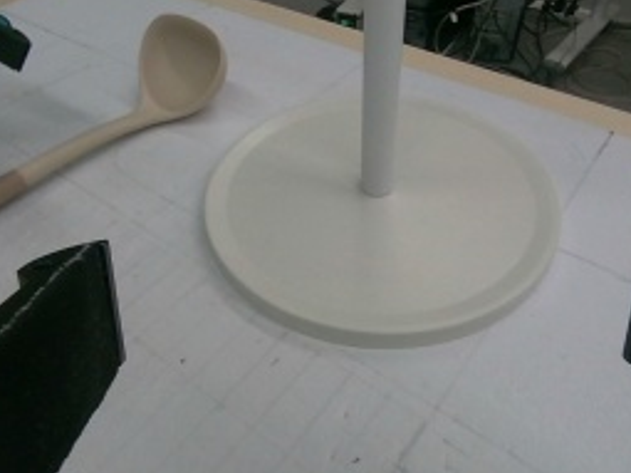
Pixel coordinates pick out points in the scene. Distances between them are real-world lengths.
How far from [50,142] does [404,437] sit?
32.2 cm

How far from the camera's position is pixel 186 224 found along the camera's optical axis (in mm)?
324

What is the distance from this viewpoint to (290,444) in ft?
0.748

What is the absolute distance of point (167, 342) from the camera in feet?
0.871

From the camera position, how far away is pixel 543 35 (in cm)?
186.2

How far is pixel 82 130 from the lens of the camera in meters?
0.400

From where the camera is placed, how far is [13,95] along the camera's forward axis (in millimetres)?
440

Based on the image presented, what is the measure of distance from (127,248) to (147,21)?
32.0 cm

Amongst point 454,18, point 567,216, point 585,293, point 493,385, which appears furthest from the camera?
point 454,18

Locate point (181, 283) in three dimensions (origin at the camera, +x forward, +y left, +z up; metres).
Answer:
(0.292, 0.073, -0.026)

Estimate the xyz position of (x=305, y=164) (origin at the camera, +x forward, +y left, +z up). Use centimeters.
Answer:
(34.2, 0.6, 4.6)

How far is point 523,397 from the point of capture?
240 millimetres

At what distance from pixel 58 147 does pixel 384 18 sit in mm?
241

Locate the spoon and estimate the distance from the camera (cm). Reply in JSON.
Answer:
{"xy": [60, 157], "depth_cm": 36.0}

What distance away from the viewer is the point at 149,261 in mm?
305

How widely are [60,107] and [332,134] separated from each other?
0.224 metres

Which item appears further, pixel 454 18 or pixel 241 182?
pixel 454 18

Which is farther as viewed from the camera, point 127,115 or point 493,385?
point 127,115
